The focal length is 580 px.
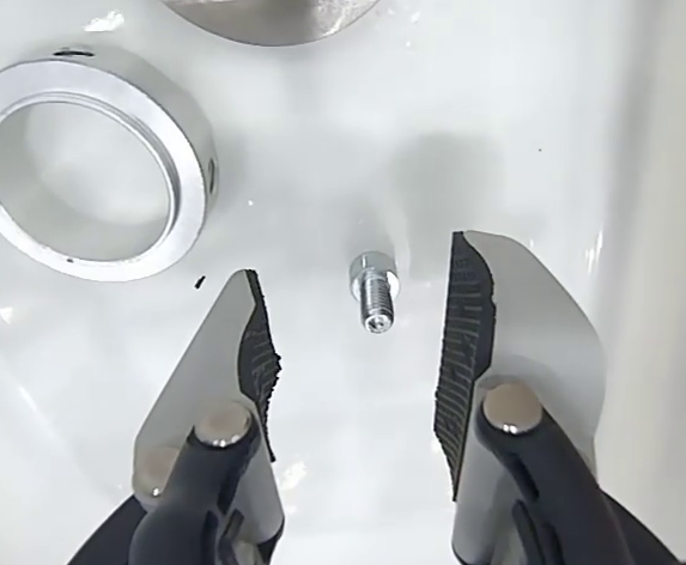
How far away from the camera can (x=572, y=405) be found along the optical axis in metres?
0.088

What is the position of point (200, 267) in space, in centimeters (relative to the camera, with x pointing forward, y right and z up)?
(15.1, -3.7, 0.3)

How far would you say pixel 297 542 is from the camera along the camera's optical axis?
0.755ft

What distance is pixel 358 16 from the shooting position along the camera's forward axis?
10.7 centimetres

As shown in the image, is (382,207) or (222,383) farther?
(382,207)

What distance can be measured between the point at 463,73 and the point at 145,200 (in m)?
0.079

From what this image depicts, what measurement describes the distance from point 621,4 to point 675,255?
0.065m

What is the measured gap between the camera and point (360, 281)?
0.143 m

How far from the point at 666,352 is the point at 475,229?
0.234 feet

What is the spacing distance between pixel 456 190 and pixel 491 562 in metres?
0.083

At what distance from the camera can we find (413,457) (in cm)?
19.6

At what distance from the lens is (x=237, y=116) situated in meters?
0.127

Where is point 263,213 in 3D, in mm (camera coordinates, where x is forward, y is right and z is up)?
(141, -20, 16)

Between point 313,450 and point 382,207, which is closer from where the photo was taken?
point 382,207

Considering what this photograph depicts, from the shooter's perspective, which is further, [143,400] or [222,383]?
[143,400]

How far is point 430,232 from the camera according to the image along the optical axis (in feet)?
0.465

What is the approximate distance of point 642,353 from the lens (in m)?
0.159
